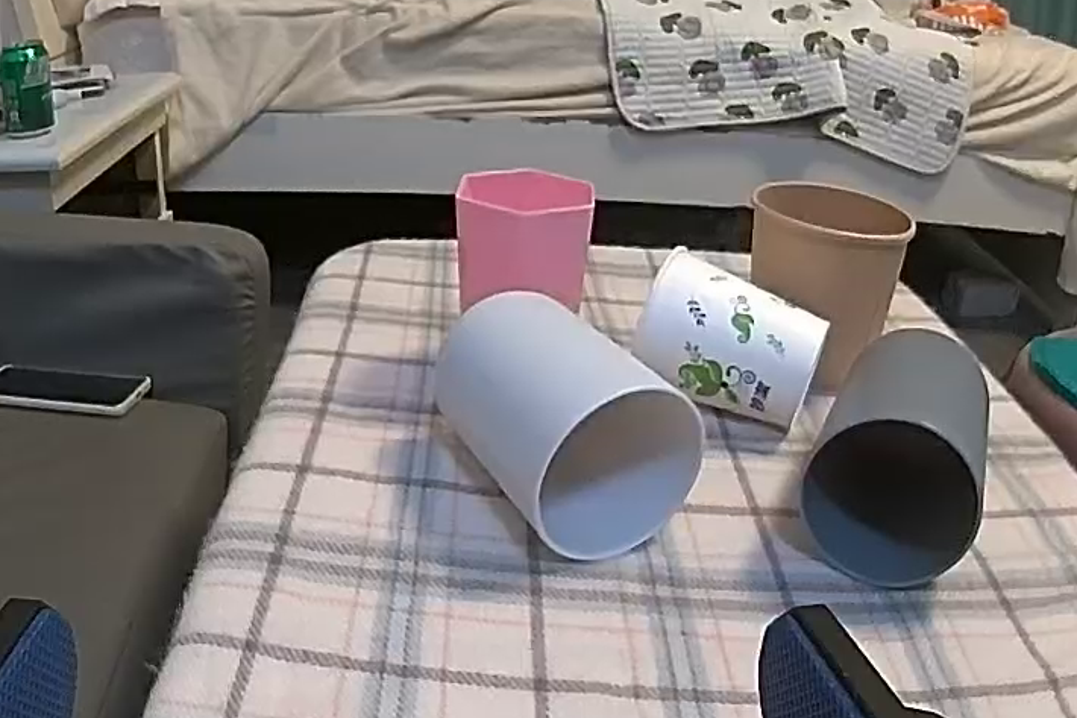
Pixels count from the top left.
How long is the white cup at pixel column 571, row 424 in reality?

11.2 cm.

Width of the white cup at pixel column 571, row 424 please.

6.5 cm.

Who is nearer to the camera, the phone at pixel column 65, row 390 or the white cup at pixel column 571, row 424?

The white cup.

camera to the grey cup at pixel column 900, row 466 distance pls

36.2 cm.

